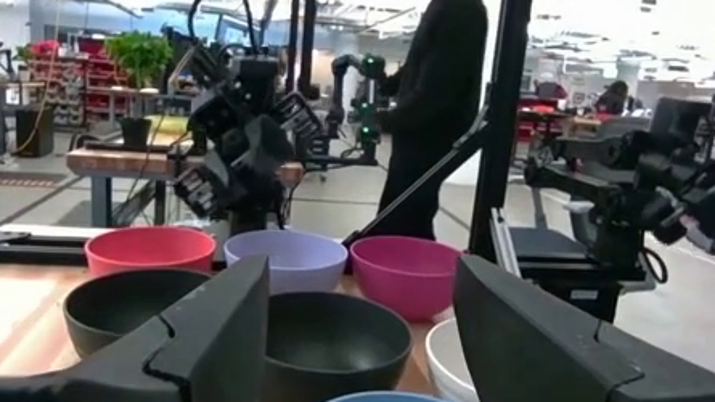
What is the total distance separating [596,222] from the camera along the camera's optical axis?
0.917m

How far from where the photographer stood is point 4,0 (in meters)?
4.928

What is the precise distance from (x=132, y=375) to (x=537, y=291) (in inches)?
2.47

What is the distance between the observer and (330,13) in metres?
4.993

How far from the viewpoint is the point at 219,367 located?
0.237 ft

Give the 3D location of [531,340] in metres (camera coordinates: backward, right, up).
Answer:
(-0.075, 0.024, -0.019)

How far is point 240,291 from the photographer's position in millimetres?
85

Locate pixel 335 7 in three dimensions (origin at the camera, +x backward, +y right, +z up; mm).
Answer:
(-4958, -221, 1864)

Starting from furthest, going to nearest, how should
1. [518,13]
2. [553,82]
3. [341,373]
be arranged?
[553,82], [518,13], [341,373]

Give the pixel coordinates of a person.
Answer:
[444, 73]

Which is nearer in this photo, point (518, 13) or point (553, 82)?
point (518, 13)

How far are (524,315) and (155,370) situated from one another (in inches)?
2.02

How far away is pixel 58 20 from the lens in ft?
16.464

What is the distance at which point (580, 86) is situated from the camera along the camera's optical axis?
516.3cm

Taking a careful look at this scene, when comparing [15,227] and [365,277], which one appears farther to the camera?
[15,227]

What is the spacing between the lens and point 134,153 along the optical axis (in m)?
1.794

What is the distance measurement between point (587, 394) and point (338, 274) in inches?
21.89

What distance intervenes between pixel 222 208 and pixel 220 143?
0.313ft
